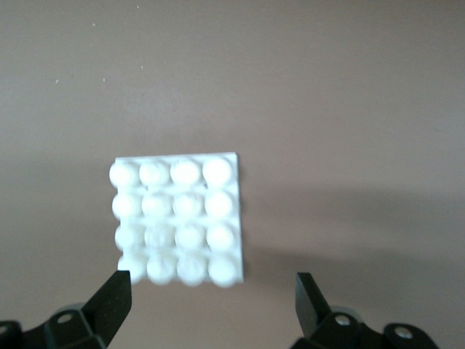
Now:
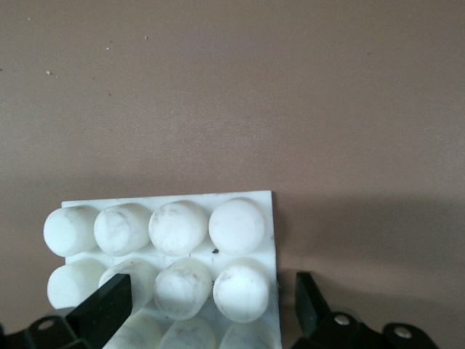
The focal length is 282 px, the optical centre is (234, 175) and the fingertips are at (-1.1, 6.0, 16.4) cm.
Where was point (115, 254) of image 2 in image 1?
[151, 186]
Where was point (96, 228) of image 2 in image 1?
[141, 172]
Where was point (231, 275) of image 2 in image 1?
[213, 196]
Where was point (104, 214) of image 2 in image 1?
[145, 164]
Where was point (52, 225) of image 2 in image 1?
[115, 171]
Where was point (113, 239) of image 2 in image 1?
[150, 178]
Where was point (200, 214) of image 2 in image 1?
[197, 164]
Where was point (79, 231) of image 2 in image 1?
[131, 174]
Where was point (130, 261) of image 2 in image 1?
[159, 191]
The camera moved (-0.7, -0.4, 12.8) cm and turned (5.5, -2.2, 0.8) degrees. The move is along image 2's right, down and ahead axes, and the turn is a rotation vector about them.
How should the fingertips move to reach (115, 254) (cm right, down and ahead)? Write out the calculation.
Match in image 1: (151, 186)
Lens distortion: small
With the camera's turn undone = (151, 186) rotated by (-5.5, 2.2, -0.8) degrees = (162, 214)
Shift in x = 162 - 115 = 47 px
Pixels from centre = 162 - 234 = -72 px
Depth = (focal length · move right - pixels from centre · move ahead) / shift = (282 · (-0.7) - (-72) · 12.8) / 47 = (-197.4 - (-921.6)) / 47 = 724.2 / 47 = 15.4 cm
Right of the camera = (x - centre x) · depth / focal length = (115 - 234) · 15.4 / 282 = -6.5 cm
Down from the camera = (y - centre y) · depth / focal length = (254 - 175) · 15.4 / 282 = 4.3 cm
From the fingertips = (right, down, depth) - fingertips = (-6.5, 4.3, 15.4) - (-1.1, 6.0, 16.4) = (-5.4, -1.7, -1.0) cm
Between the fingers? no
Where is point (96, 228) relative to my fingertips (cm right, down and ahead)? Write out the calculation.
Match in image 1: (141, 172)
Lens distortion: small
With the camera's turn undone = (141, 172) rotated by (-5.5, 2.2, -0.8) degrees = (153, 200)
Shift in x = 153 - 96 = 57 px
Pixels from centre = 153 - 234 = -81 px
Depth = (focal length · move right - pixels from centre · move ahead) / shift = (282 · (-0.7) - (-81) · 12.8) / 57 = (-197.4 - (-1036.8)) / 57 = 839.4 / 57 = 14.7 cm
Right of the camera = (x - centre x) · depth / focal length = (96 - 234) · 14.7 / 282 = -7.2 cm
Down from the camera = (y - centre y) · depth / focal length = (228 - 175) · 14.7 / 282 = 2.8 cm
From the fingertips = (right, down, depth) - fingertips = (-7.2, 2.8, 14.7) - (-1.1, 6.0, 16.4) = (-6.1, -3.2, -1.7) cm
Between the fingers? no
